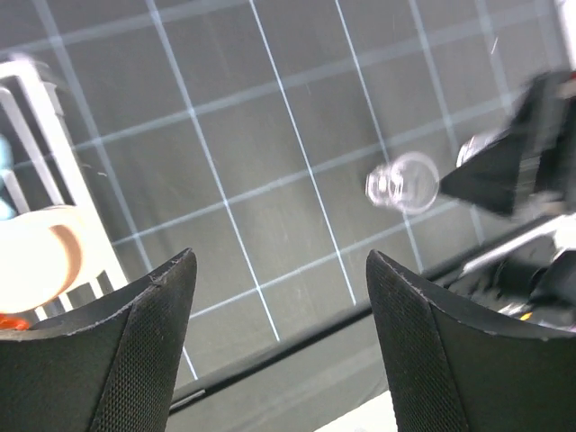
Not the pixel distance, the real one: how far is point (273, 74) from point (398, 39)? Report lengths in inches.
about 7.0 inches
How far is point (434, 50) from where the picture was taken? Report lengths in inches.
about 18.5 inches
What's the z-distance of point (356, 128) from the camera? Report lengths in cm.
about 44.7 centimeters
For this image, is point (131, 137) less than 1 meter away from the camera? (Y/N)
Y
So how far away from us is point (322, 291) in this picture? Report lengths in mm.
about 443 millimeters
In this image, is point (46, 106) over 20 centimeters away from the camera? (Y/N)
Y
